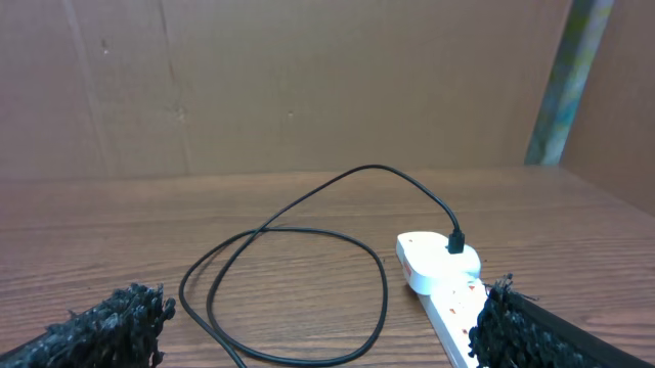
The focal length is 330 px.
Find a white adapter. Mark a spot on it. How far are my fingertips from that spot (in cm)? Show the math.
Where the fingertips would meet: pixel (323, 304), depth ≈ 9.5 cm
White adapter: pixel (442, 274), depth ≈ 30.5 cm
Ahead = object depth - fingertip depth = 30.5 - 9.5 = 21.0 cm
Right of the fingertips ≈ 10.9 cm
Down from the fingertips ≈ 5.0 cm
Straight-line distance = sqrt(ahead^2 + right^2 + down^2) = sqrt(21.0^2 + 10.9^2 + 5.0^2) = 24.2 cm
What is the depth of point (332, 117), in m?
0.605
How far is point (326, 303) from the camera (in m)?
0.340
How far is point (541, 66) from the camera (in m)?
0.599
